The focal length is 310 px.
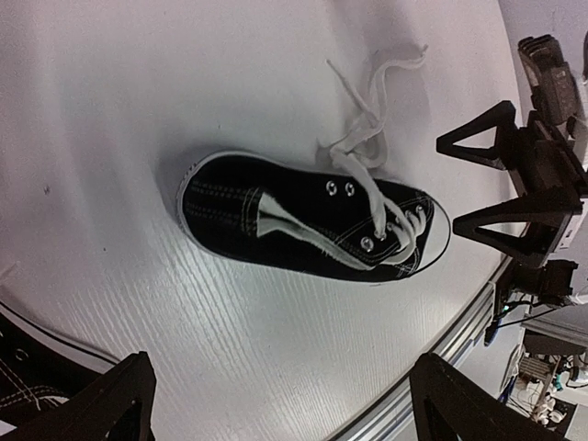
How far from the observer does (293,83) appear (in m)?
0.211

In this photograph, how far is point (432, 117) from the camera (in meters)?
0.311

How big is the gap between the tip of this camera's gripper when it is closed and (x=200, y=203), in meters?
0.098

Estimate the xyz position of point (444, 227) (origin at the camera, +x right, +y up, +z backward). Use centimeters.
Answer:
(19.1, -1.5, -34.6)

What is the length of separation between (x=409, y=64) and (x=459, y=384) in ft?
1.001

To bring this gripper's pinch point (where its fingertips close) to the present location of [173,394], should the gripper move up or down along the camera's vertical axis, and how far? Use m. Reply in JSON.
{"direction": "down", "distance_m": 0.075}

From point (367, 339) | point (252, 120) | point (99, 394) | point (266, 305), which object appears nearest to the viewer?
point (99, 394)

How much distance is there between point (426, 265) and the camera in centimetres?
33.3

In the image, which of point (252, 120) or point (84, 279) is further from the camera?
point (252, 120)

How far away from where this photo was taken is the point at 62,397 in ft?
0.345

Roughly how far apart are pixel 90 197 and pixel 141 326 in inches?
3.31

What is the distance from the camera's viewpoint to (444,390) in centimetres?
7.2

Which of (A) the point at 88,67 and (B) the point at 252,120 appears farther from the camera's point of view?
(B) the point at 252,120

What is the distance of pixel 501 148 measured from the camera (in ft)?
0.761

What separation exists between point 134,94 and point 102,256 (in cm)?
9.5

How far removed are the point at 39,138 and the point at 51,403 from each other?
0.451 ft

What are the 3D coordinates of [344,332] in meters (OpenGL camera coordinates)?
(0.053, -0.107, -0.270)

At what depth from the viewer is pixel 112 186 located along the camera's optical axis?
0.512ft

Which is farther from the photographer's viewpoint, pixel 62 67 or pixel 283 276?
pixel 283 276

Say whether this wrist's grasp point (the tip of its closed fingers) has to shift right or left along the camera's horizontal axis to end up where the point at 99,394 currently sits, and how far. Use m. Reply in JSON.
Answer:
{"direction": "left", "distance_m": 0.050}

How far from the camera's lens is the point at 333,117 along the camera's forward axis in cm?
23.5

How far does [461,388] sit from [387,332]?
0.860 feet

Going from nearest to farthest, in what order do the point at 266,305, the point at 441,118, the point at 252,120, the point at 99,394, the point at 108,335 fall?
the point at 99,394 → the point at 108,335 → the point at 252,120 → the point at 266,305 → the point at 441,118

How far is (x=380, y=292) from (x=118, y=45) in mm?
296

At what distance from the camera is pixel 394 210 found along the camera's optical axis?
21.2cm

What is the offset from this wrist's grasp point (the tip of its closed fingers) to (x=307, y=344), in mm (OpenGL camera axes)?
(17, -56, -153)

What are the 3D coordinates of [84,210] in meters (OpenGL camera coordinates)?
(-0.112, 0.002, -0.148)
